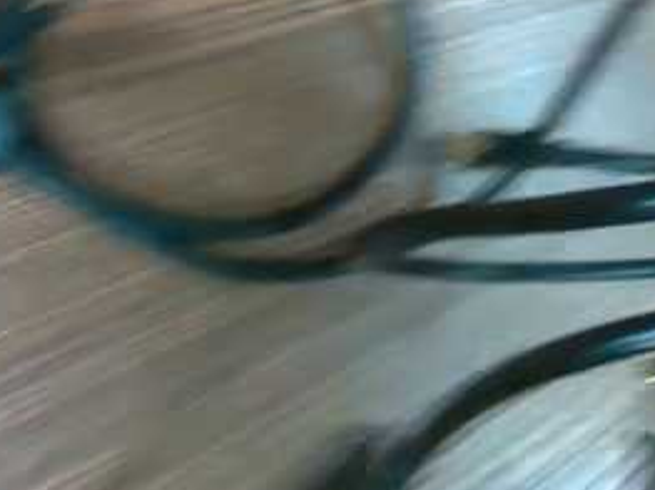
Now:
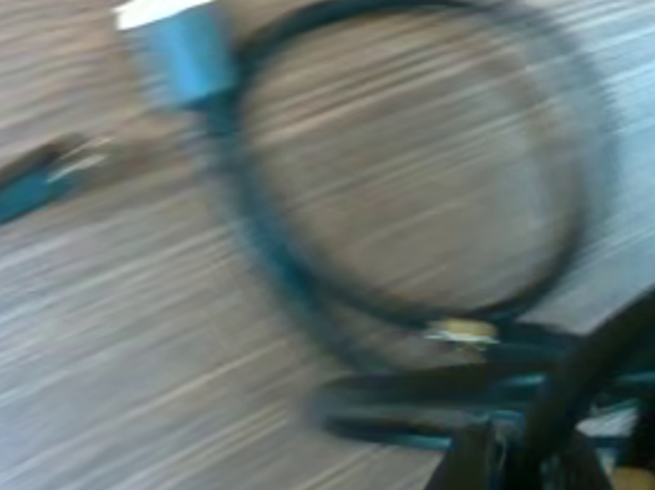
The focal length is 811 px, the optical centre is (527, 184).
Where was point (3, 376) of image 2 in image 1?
out of view
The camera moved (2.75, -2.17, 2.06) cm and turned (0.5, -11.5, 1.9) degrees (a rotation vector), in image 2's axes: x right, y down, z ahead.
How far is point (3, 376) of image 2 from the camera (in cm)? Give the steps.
In image 1: out of view, so can't triangulate
Depth by eye ≈ 17.0 cm
